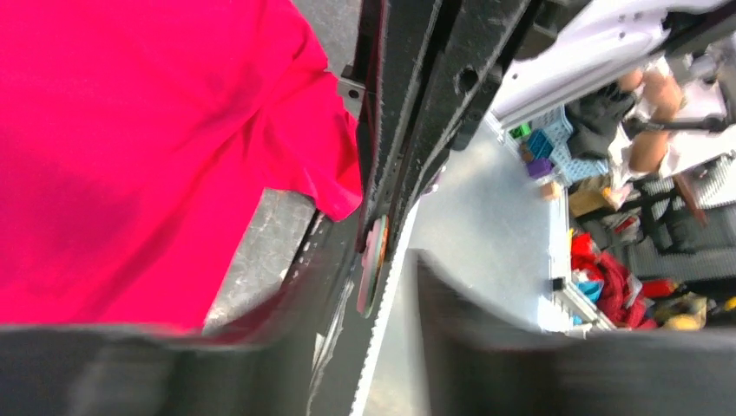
Seen from the camera, the point at (290, 95) lies at a depth of 428 millimeters.
The point at (180, 237) sits 306 millimeters from the camera.
The point at (352, 399) is at a depth of 367 millimeters.
Measured from the camera, the farther of the point at (607, 251) and the point at (149, 234) is the point at (607, 251).
Seen from the camera, the point at (285, 164) lies at a depth of 386 millimeters.
